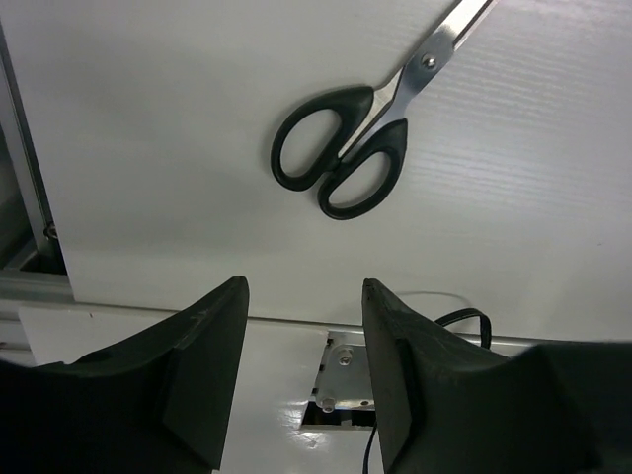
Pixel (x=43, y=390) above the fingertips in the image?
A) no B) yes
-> A
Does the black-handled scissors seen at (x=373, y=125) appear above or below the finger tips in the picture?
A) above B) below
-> A
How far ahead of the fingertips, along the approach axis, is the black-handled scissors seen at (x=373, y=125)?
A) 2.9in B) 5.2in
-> A
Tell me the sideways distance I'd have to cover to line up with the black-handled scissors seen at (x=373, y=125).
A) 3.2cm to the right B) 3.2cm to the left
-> A
